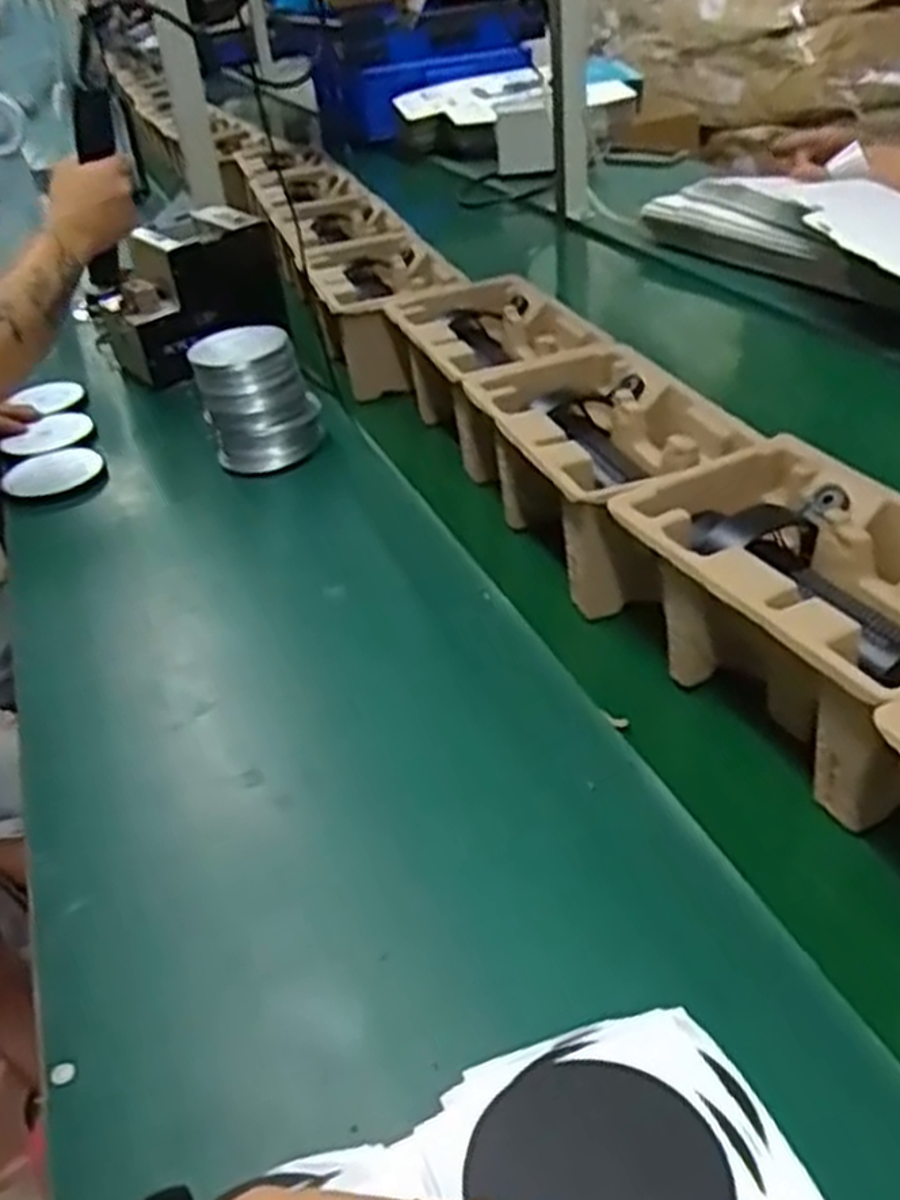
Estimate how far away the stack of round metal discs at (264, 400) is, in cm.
98.3
